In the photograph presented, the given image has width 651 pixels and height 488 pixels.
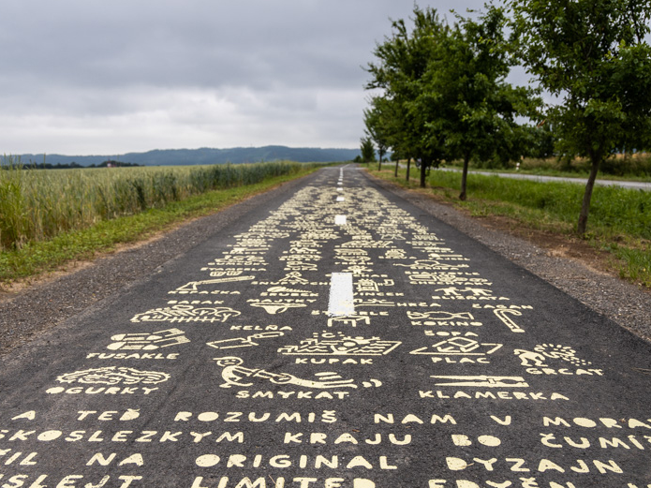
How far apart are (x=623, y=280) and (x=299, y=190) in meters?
20.0

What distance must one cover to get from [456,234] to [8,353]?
869cm

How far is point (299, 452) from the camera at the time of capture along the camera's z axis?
2.44m

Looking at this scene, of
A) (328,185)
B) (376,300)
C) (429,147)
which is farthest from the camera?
(328,185)

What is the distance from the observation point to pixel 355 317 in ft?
15.3

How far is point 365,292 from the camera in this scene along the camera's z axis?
18.2 feet

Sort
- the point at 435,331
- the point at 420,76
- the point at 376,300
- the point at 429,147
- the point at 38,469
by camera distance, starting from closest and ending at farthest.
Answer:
1. the point at 38,469
2. the point at 435,331
3. the point at 376,300
4. the point at 429,147
5. the point at 420,76

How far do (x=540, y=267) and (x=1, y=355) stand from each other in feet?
23.5

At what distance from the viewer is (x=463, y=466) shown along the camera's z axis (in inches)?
91.7

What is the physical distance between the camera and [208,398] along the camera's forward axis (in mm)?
3031

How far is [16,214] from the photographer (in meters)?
8.67

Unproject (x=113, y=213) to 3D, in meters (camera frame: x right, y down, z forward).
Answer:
(-6.30, -0.91, 13.46)

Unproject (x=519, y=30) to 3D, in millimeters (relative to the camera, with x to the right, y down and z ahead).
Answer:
(4275, -4695, 9915)

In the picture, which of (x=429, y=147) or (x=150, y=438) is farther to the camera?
(x=429, y=147)

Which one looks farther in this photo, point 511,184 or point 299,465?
point 511,184

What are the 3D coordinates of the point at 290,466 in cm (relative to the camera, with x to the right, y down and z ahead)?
(-18, 118, 233)

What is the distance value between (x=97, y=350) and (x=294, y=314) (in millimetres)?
1868

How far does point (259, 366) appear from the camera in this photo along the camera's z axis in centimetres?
351

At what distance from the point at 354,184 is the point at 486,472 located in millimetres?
28829

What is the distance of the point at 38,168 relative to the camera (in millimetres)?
11357

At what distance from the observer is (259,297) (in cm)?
536

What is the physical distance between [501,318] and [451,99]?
14.9 m

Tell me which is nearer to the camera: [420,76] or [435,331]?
[435,331]
